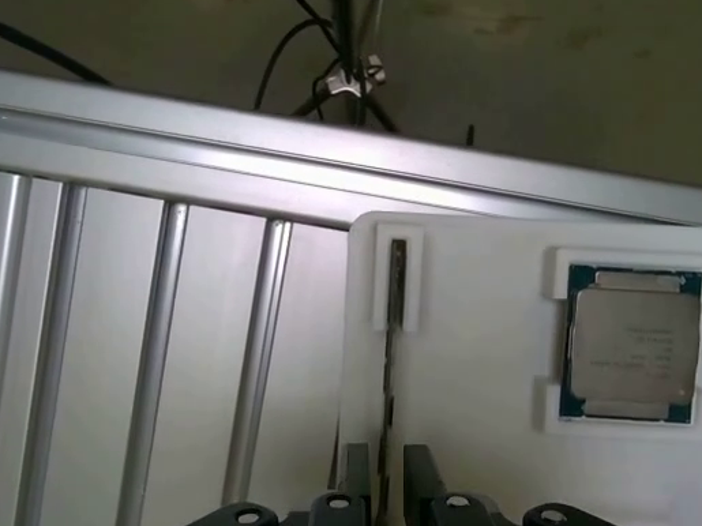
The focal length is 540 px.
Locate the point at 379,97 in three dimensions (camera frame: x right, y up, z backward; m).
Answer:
(0.056, 0.322, -1.041)

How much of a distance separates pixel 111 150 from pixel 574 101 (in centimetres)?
102.5

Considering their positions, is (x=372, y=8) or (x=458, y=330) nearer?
(x=458, y=330)

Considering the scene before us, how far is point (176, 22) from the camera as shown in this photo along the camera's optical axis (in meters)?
1.052

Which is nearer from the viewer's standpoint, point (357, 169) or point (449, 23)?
point (357, 169)

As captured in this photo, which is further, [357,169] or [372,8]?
[372,8]

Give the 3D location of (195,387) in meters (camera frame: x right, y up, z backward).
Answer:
(-0.059, -0.048, -0.204)

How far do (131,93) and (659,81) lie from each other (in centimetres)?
112.2

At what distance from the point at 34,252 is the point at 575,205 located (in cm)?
20.6

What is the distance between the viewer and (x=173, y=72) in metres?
1.049

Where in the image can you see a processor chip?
(631, 345)

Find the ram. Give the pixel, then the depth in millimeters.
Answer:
[394, 295], 170 millimeters

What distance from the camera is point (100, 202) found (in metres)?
0.202

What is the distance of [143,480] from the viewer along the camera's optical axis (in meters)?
0.207

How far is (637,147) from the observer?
3.405 ft

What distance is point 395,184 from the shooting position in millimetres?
202

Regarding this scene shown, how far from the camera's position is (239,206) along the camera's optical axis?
20.2 cm

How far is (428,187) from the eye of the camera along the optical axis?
202mm

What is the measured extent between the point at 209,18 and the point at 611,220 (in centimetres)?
104.3

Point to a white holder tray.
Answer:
(487,376)
